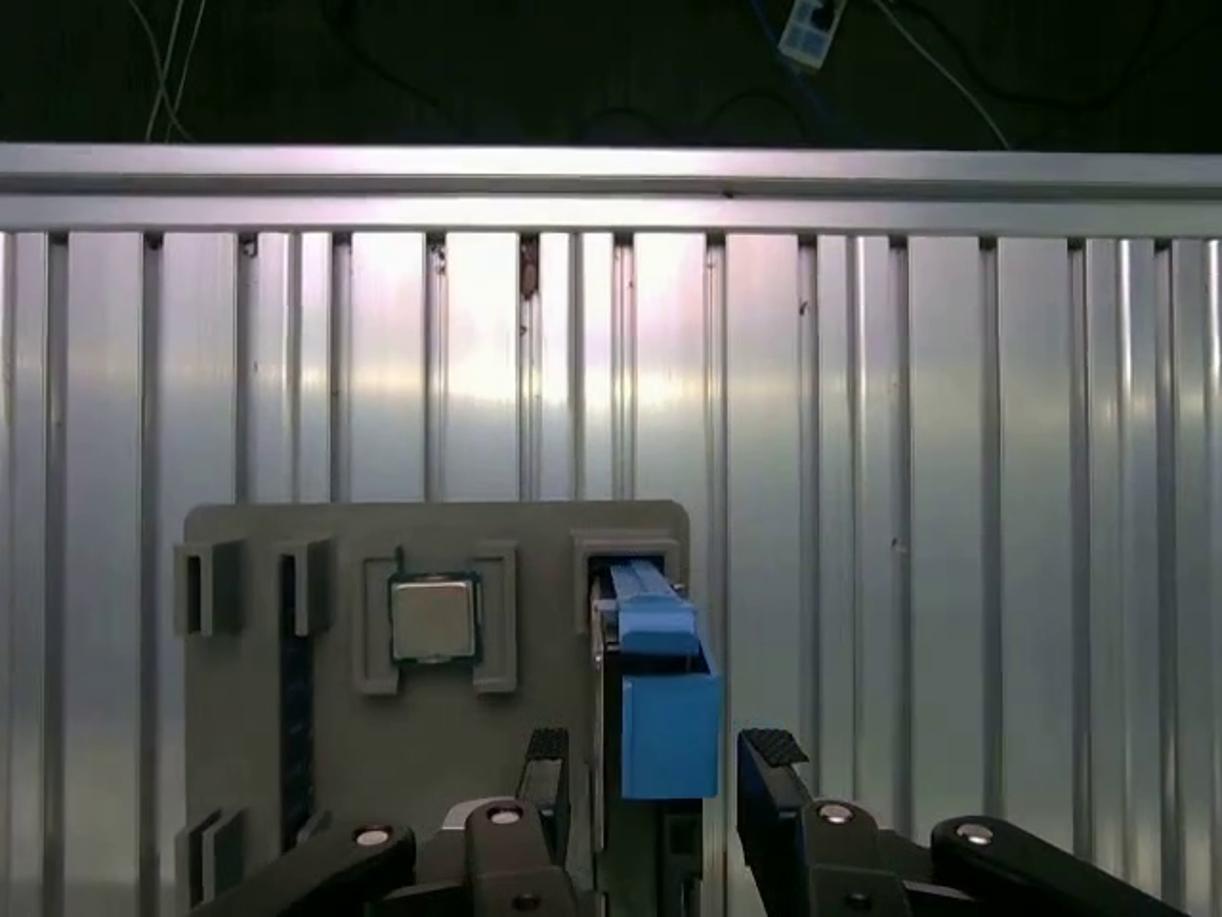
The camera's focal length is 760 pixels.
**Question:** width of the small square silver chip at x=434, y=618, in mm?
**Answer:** 32 millimeters

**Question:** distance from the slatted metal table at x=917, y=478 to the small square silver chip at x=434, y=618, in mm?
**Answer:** 210 millimeters

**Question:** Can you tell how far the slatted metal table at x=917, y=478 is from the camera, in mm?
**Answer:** 325 millimeters

